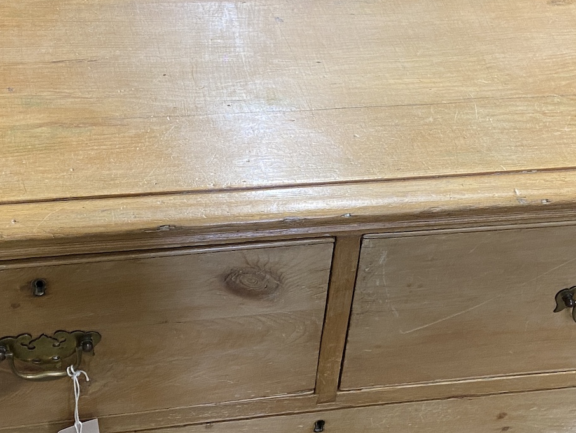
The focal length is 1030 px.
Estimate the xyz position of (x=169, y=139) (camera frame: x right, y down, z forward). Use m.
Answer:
(-0.09, -0.06, 0.81)

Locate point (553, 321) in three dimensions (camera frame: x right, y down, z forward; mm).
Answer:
(243, 96, 937)

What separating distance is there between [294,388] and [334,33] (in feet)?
1.06

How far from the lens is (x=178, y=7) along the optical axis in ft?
3.07

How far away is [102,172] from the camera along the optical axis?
0.77m

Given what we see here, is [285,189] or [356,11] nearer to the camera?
[285,189]

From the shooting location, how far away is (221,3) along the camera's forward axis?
946mm

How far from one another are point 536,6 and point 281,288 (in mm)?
384

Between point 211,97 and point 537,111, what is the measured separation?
27 centimetres

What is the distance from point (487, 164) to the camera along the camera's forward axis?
0.81 m

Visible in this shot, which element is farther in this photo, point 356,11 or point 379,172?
point 356,11

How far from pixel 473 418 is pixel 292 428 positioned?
19 cm

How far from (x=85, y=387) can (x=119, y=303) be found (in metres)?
0.11

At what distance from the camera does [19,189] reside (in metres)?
0.75

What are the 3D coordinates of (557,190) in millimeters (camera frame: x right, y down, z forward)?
(210, -20, 799)

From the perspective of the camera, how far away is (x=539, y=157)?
0.82 metres

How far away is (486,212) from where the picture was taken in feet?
2.63

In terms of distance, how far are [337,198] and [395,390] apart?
10.5 inches

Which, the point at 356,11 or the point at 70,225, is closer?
the point at 70,225

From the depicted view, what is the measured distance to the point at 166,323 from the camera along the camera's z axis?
840 millimetres

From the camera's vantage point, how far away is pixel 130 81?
85 cm
